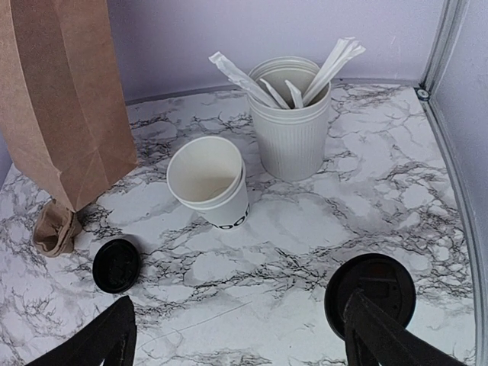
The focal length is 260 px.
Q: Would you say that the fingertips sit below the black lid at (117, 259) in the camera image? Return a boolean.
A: true
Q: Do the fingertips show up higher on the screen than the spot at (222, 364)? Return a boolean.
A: true
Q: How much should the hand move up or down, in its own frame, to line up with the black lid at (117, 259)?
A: down by 19.5cm
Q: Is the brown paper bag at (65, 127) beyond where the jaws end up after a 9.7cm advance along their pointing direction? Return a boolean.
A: true
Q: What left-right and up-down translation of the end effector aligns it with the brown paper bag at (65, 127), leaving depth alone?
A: left by 18.3cm; up by 3.6cm
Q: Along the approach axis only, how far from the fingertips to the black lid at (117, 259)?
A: 22.9cm
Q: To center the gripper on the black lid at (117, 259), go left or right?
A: left
